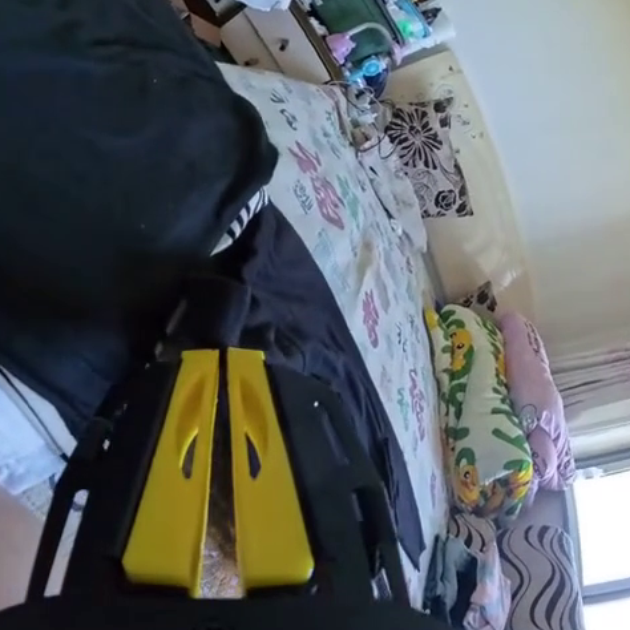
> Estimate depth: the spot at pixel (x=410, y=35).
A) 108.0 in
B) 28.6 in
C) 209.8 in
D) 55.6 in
D)
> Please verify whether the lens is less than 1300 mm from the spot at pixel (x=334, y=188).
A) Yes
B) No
A)
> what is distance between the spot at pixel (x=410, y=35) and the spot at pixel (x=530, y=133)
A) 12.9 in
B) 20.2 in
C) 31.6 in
C)
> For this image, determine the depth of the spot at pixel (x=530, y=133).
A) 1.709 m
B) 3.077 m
A)
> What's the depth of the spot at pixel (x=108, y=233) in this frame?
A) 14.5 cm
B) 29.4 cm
A)
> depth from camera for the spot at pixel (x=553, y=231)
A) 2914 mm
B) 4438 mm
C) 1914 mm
C)
